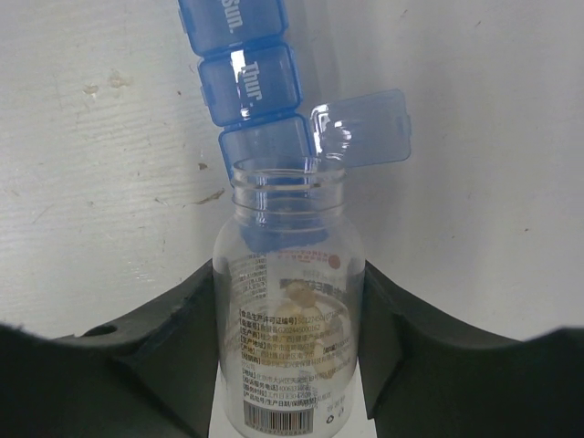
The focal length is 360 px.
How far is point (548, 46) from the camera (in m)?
0.17
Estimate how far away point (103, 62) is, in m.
0.16
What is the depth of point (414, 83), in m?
0.17
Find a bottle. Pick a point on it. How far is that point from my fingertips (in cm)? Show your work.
Where the fingertips would meet: at (289, 263), depth ≈ 14.9 cm
Bottle: at (288, 259), depth ≈ 10.3 cm
Forward = object depth − fingertip depth = 10.3 − 14.9 = -4.6 cm
Right of the fingertips ≈ 0.0 cm
Down from the fingertips ≈ -0.7 cm
Straight-line distance = √(forward² + right² + down²) = √((-4.6)² + 0.0² + (-0.7)²) = 4.7 cm
